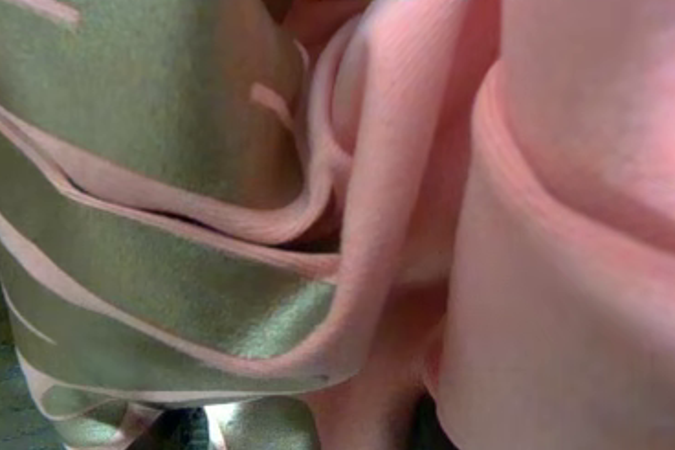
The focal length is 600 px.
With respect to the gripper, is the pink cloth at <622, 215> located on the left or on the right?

Right

